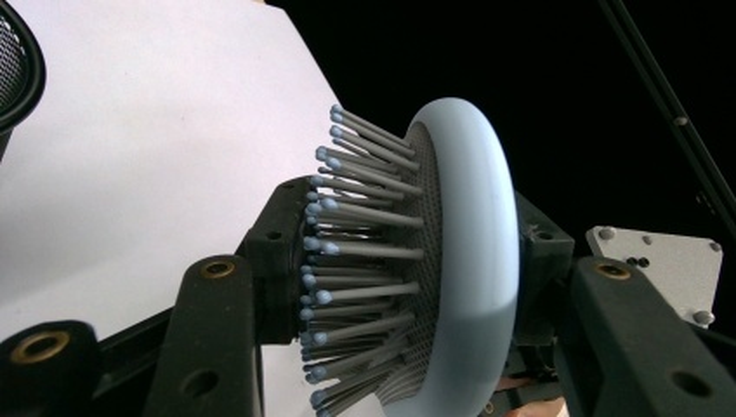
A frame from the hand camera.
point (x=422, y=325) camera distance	8.3 cm
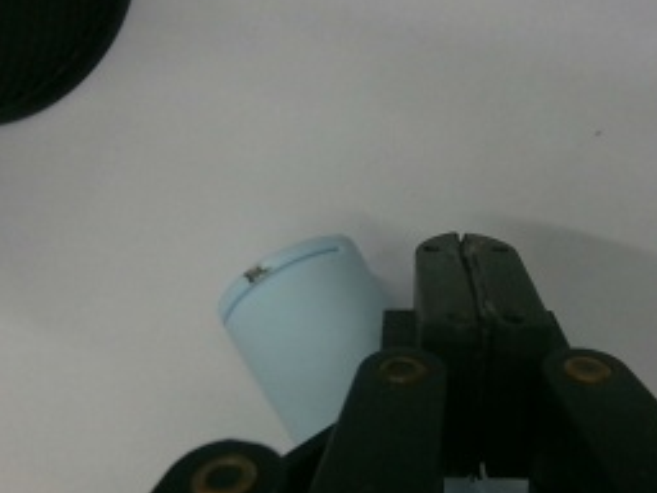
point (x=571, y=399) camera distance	6.0 cm
